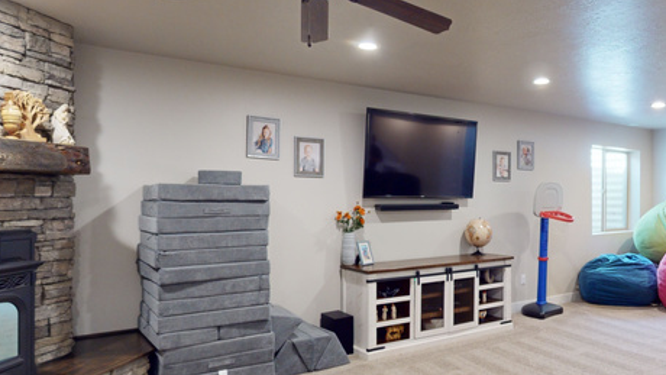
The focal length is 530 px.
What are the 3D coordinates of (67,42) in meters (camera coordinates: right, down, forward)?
(-1.56, -0.86, 3.83)

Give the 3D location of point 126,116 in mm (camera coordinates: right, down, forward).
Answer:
(-1398, -472, 4282)

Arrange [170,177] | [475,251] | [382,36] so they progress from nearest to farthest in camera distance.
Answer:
[382,36] → [170,177] → [475,251]

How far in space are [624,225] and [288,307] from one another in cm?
523

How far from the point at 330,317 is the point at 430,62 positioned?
7.39ft

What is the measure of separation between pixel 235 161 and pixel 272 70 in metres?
0.82

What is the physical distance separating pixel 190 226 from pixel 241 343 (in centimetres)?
84

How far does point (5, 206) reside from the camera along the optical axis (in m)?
3.32

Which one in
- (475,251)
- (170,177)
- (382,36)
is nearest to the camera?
(382,36)

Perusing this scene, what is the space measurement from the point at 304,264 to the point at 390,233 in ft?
3.16

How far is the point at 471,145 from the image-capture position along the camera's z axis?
5.48 m

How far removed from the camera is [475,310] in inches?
196

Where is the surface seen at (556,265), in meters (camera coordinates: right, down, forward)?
(2.86, 0.98, 6.17)

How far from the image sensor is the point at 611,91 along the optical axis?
4.77m

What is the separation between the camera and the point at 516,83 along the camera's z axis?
15.4 feet

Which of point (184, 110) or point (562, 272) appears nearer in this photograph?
point (184, 110)

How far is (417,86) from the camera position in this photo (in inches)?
199

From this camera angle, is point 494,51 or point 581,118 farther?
point 581,118

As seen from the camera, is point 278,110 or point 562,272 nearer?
point 278,110

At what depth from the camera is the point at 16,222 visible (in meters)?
3.37

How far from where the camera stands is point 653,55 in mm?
3566

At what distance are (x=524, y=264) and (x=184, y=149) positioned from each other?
12.9 ft

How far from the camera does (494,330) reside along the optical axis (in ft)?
16.3
